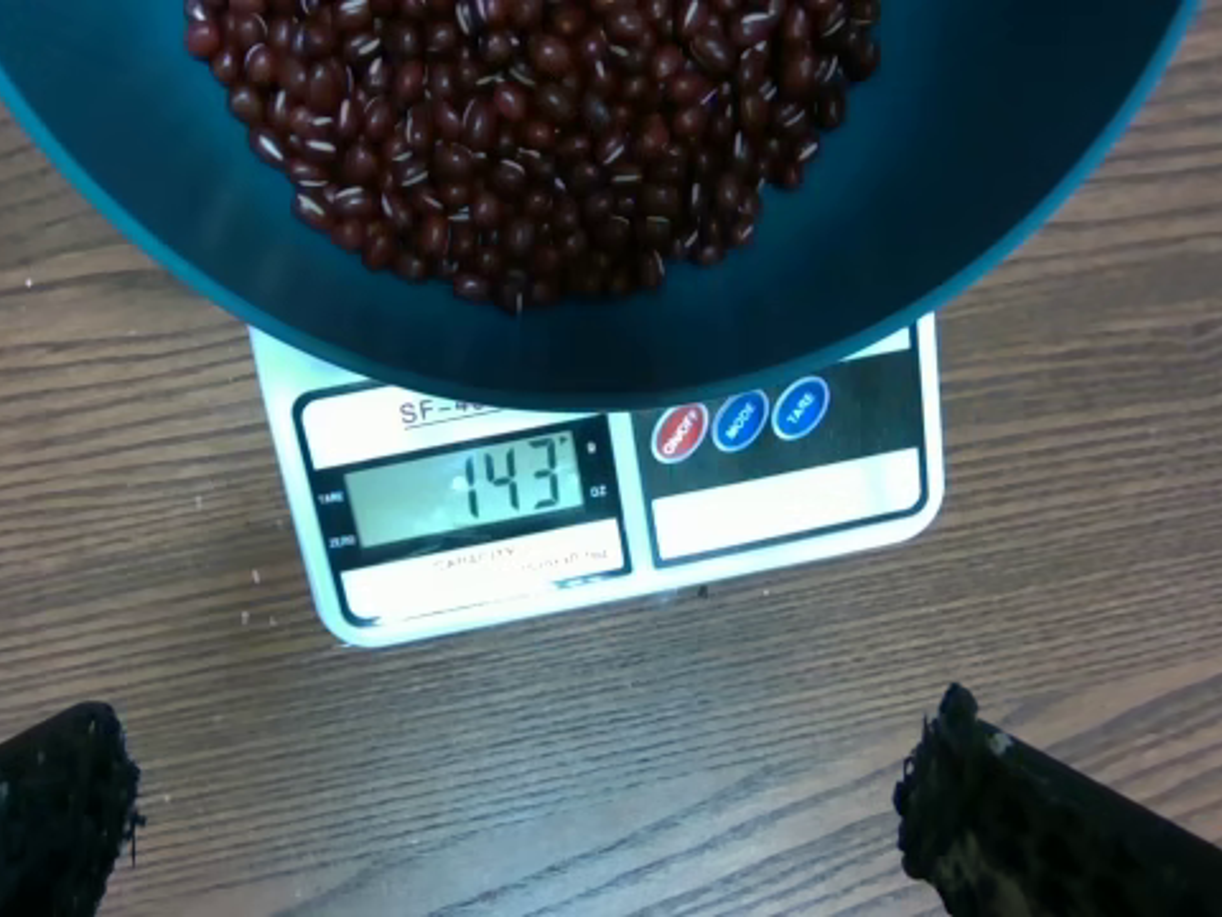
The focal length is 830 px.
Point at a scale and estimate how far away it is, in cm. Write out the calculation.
Position in the image: (487, 518)
Edges: (287, 489), (941, 474)
Size in pixels = sqrt((941 - 287)^2 + (489 - 474)^2) = 654 px
Actual size ≈ 15.3 cm
Depth = focal length * actual size / size in pixels = 830 * 15.3 / 654 = 19.4 cm
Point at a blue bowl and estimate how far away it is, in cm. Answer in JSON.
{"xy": [989, 113], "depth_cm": 12.5}
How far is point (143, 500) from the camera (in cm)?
20.2
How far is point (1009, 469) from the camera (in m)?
0.215
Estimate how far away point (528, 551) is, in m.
0.193
